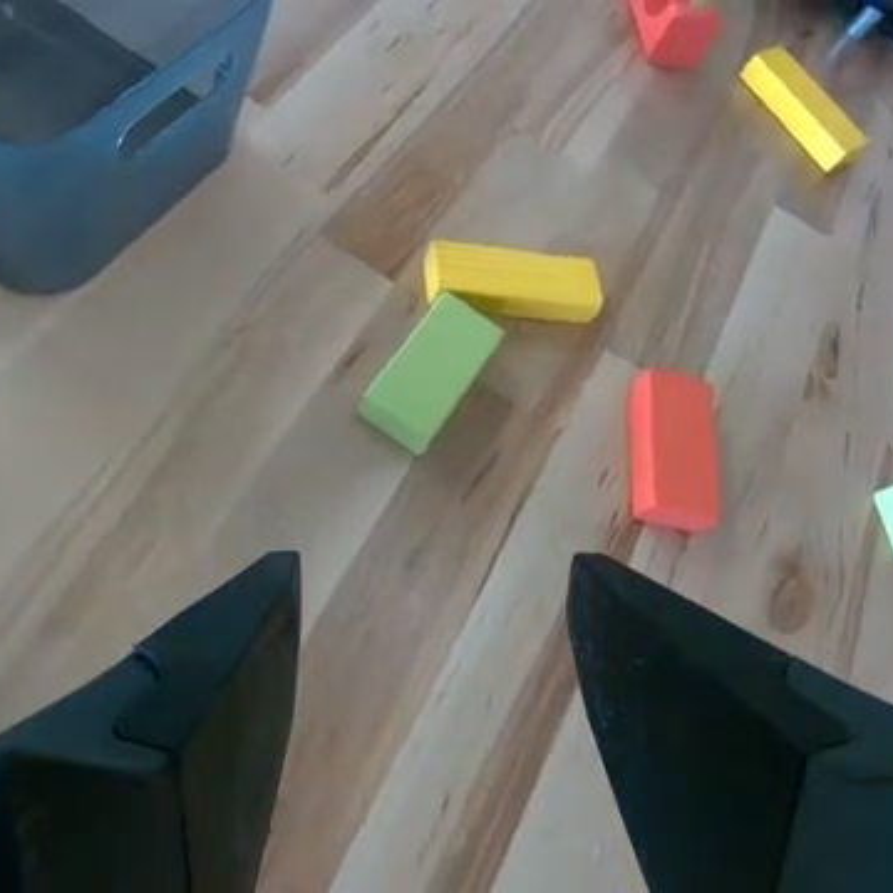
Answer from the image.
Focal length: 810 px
estimated depth of the yellow bar at pixel (x=512, y=279) (cm):
32.2
the green bar at pixel (x=432, y=370) distance along gripper axis (cm):
19.2
the yellow bar at pixel (x=512, y=279) left-right offset from the jaws (cm; use signs: + is right):
+4.4
the red bar at pixel (x=668, y=447) forward separation from the gripper tips along the gripper's pointing direction (cm):
19.3
the red bar at pixel (x=668, y=447) lateral side relative to the gripper:
right
